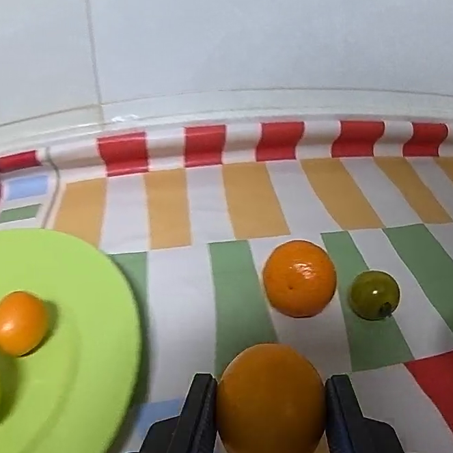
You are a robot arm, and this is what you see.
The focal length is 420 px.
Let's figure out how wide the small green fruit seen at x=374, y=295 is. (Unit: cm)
3.0cm.
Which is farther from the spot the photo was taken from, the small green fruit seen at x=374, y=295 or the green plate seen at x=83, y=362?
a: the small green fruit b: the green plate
a
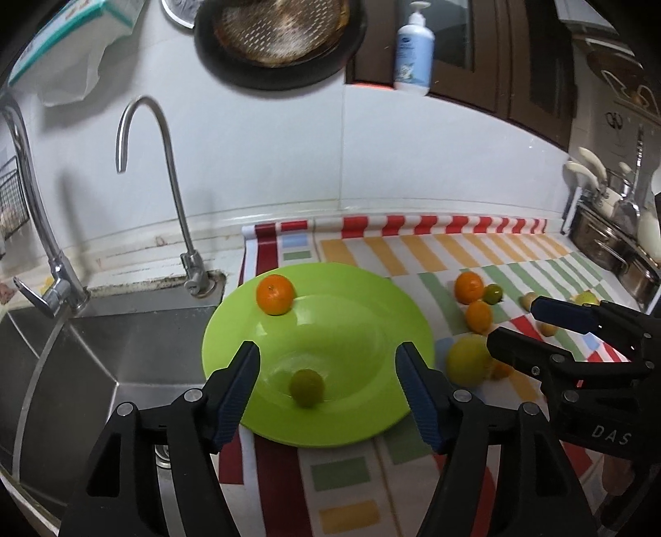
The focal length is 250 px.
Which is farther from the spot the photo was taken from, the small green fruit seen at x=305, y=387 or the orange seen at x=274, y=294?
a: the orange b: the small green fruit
a
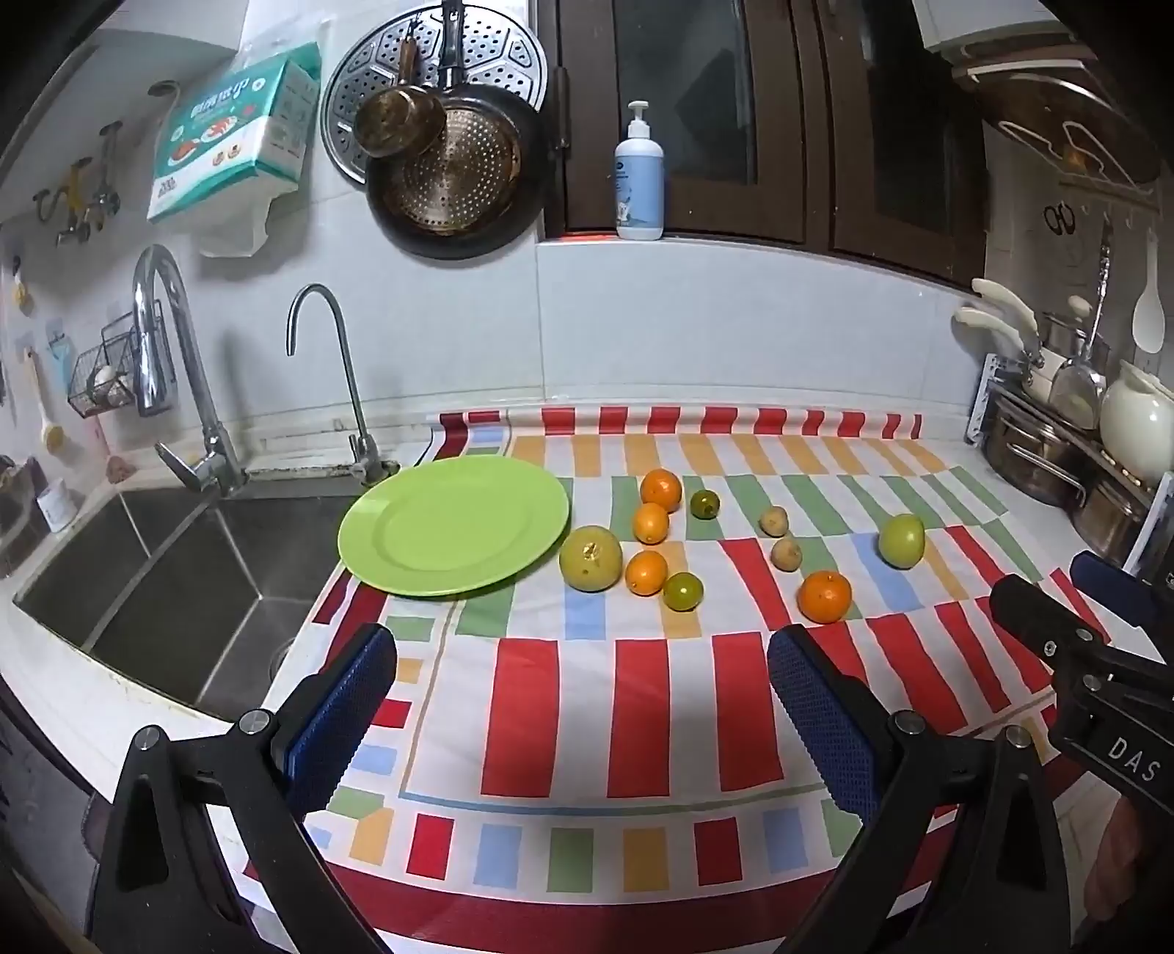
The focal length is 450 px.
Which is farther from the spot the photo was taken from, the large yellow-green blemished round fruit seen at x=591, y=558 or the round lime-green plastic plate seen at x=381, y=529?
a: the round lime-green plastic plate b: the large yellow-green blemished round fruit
a
